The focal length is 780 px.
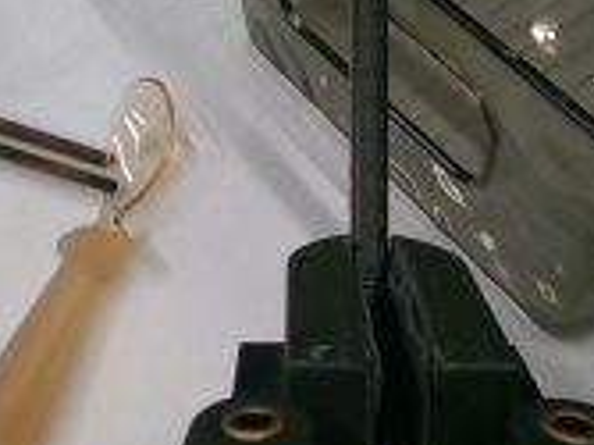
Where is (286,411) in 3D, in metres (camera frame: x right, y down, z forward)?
(-0.001, 0.017, 0.070)

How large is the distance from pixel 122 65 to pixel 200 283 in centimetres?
9.4

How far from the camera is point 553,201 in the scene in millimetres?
159

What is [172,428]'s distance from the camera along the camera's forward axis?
0.19 m

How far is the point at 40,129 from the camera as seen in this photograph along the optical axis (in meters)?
0.26

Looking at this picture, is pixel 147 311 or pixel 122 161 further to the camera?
pixel 122 161

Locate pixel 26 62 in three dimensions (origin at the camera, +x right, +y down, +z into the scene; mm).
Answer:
(-96, -56, 274)

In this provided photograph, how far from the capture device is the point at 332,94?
227 millimetres

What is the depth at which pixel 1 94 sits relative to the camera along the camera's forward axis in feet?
0.87

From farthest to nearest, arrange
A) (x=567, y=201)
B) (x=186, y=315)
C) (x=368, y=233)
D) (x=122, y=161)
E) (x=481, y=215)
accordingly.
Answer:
(x=122, y=161), (x=186, y=315), (x=481, y=215), (x=567, y=201), (x=368, y=233)

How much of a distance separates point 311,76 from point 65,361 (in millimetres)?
108

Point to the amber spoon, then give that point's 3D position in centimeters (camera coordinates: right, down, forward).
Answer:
(65, 311), at (-6.1, 2.4, 20.3)

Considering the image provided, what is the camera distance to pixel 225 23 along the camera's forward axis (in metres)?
0.27

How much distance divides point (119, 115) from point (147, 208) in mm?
40

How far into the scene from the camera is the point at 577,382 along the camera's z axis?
18.7 centimetres

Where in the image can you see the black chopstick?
(368,44)

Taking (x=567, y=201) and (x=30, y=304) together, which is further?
(x=30, y=304)

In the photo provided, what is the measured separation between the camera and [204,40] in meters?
0.27

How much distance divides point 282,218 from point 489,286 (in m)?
0.06
